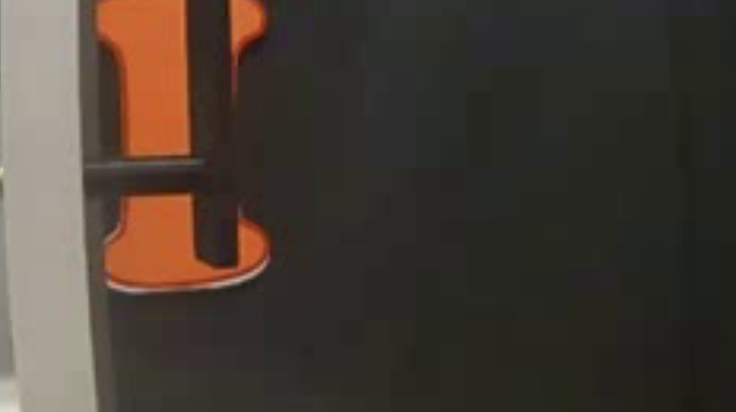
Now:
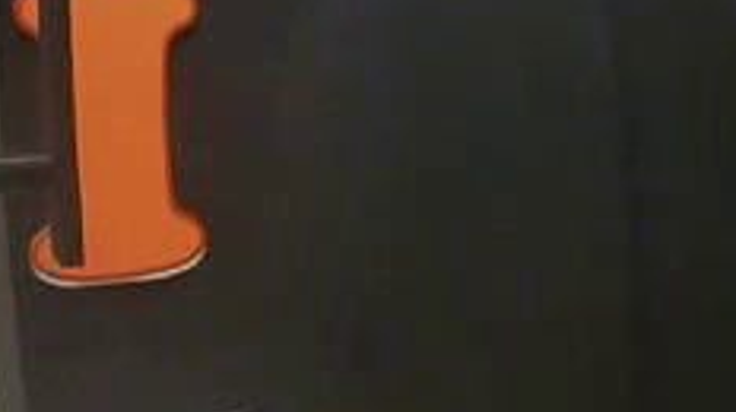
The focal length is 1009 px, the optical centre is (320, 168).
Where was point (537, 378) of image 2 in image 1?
[590, 392]
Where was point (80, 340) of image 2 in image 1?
[158, 346]
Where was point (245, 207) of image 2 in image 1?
[309, 217]
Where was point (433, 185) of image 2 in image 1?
[494, 199]
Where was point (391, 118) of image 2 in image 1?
[455, 132]
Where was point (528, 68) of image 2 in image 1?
[589, 84]
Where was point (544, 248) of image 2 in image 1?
[600, 263]
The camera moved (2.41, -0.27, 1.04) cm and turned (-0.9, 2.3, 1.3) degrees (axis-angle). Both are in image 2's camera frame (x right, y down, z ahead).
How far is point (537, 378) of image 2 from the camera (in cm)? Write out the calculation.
Match in image 1: (590, 392)
Lens distortion: too large to triangulate
Depth by eye ≈ 106.0 cm
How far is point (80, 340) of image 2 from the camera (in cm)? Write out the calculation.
Match in image 1: (158, 346)
Lens distortion: too large to triangulate
Depth by eye ≈ 92.7 cm
